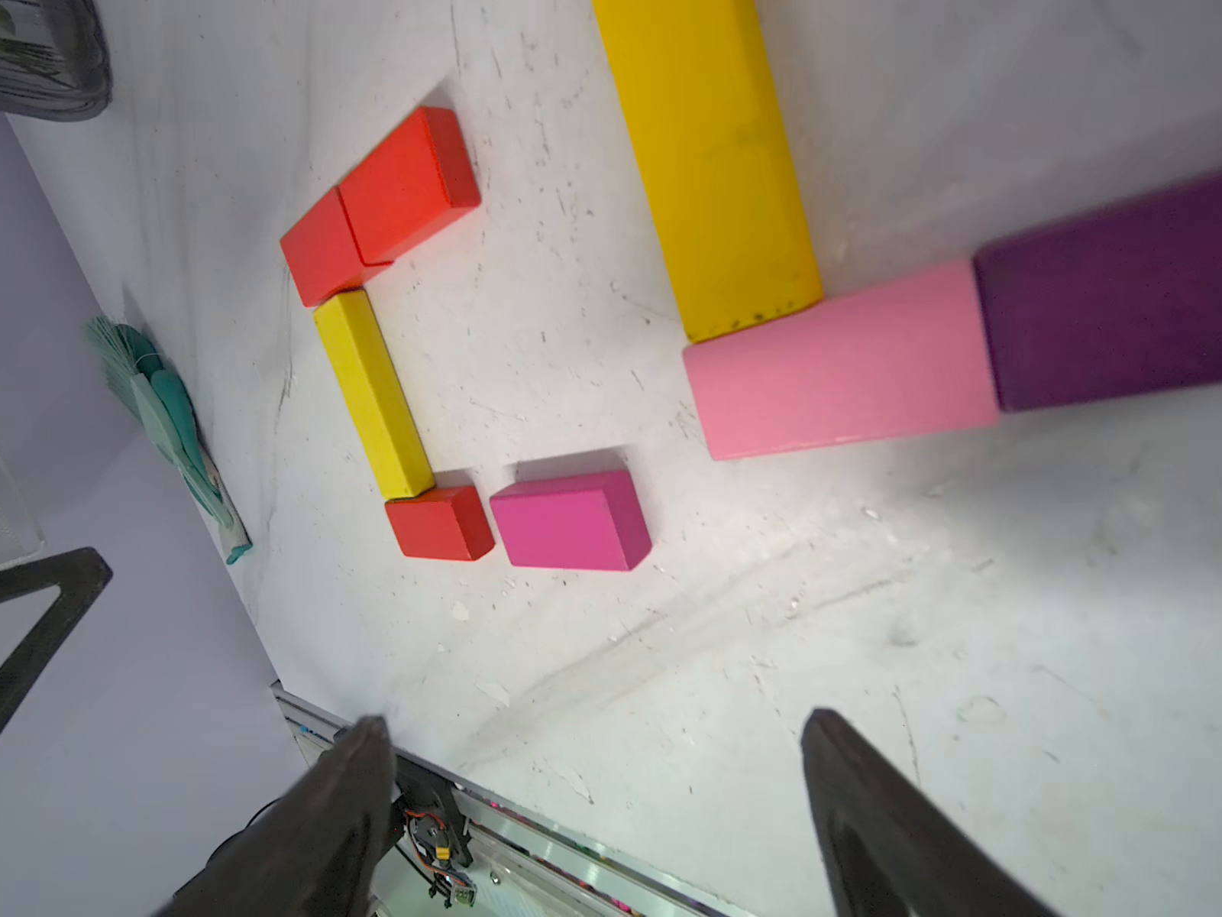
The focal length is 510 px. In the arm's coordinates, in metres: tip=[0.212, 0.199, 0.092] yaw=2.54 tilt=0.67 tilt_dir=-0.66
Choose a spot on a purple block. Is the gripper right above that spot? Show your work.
Purple block: at (1175, 291)
Going straight down, the gripper lands at: (762, 541)
Offset right in the image ~ 0.060 m
Offset up in the image ~ 0.074 m
Image right, in the arm's axes = (cos(yaw), sin(yaw)) = (cos(2.54), sin(2.54)) = (-0.824, 0.566)
Image up, in the arm's axes = (-sin(yaw), cos(yaw)) = (-0.566, -0.824)
Move = offset right * image right + offset up * image up = 0.060 * (-0.824, 0.566) + 0.074 * (-0.566, -0.824) = (-0.091, -0.027) m
Target = tip + move = (0.212, 0.199) + (-0.091, -0.027) = (0.121, 0.172) m
Length of the move = sqrt((-0.091)**2 + (-0.027)**2) = 0.095 m
Lined up (within 0.02 m)? 0.095 >= 0.02, so no
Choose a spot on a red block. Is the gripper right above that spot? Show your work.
Red block: at (411, 189)
Going straight down, the gripper lands at: (762, 541)
Offset right in the image ~ -0.125 m
Offset up in the image ~ 0.087 m
Image right, in the arm's axes = (cos(yaw), sin(yaw)) = (cos(2.54), sin(2.54)) = (-0.824, 0.566)
Image up, in the arm's axes = (-sin(yaw), cos(yaw)) = (-0.566, -0.824)
Move = offset right * image right + offset up * image up = -0.125 * (-0.824, 0.566) + 0.087 * (-0.566, -0.824) = (0.054, -0.142) m
Target = tip + move = (0.212, 0.199) + (0.054, -0.142) = (0.266, 0.057) m
Length of the move = sqrt(0.054**2 + (-0.142)**2) = 0.152 m
Lined up (within 0.02 m)? 0.152 >= 0.02, so no
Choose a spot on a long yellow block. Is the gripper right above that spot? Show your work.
Long yellow block: at (686, 49)
Going straight down, the gripper lands at: (762, 541)
Offset right in the image ~ -0.025 m
Offset up in the image ~ 0.112 m
Image right, in the arm's axes = (cos(yaw), sin(yaw)) = (cos(2.54), sin(2.54)) = (-0.824, 0.566)
Image up, in the arm's axes = (-sin(yaw), cos(yaw)) = (-0.566, -0.824)
Move = offset right * image right + offset up * image up = -0.025 * (-0.824, 0.566) + 0.112 * (-0.566, -0.824) = (-0.043, -0.106) m
Target = tip + move = (0.212, 0.199) + (-0.043, -0.106) = (0.169, 0.093) m
Length of the move = sqrt((-0.043)**2 + (-0.106)**2) = 0.114 m
Lined up (within 0.02 m)? 0.114 >= 0.02, so no
